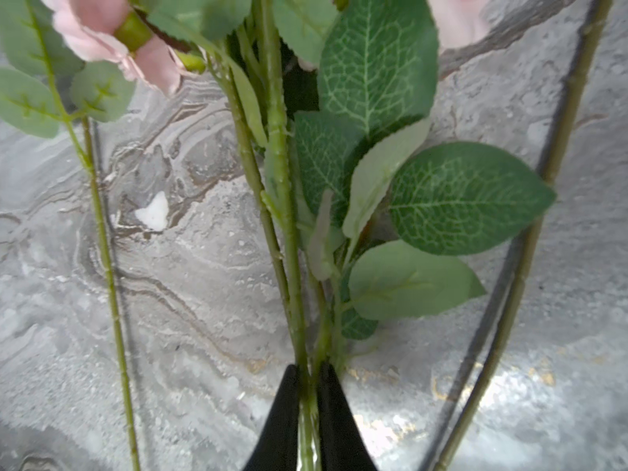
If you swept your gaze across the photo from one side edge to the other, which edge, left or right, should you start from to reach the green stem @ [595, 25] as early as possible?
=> right
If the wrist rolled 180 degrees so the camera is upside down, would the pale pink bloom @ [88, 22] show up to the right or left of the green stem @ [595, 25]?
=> right
